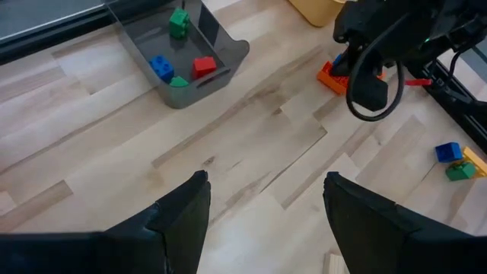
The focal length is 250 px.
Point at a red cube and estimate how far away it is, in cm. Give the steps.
Pixel: (203, 64)
Edge pixels: (192, 70), (215, 62)
Apparent size = sqrt((215 - 192)^2 + (70 - 62)^2) = 24 px
Real size ≈ 3.7 cm
Distance = focal length * real size / apparent size = 250 * 3.7 / 24 = 38.5 cm
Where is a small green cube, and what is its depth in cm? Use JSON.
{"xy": [460, 171], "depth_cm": 45.3}
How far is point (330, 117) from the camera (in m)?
0.45
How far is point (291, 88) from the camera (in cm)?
44.8
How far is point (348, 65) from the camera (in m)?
0.39
